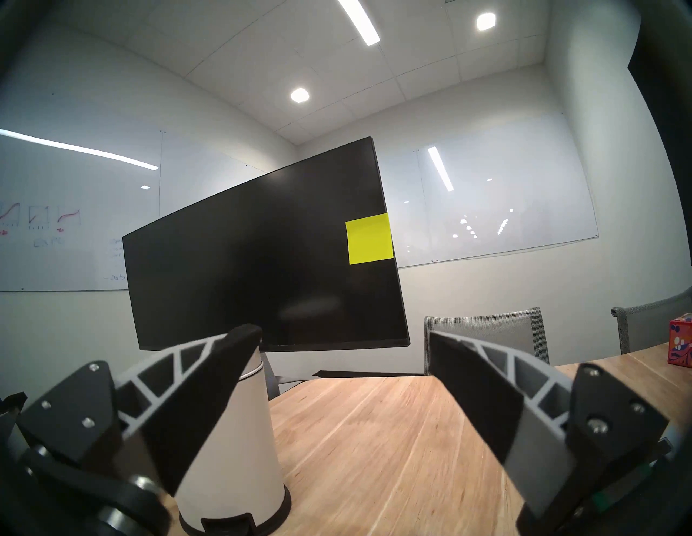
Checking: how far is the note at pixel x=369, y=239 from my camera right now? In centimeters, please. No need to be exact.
44 cm
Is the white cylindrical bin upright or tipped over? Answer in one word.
Upright
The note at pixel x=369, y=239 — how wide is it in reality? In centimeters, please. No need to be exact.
8 cm
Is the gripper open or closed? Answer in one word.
Open
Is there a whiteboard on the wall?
Yes, there is.
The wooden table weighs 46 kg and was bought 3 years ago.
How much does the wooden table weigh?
46 kg
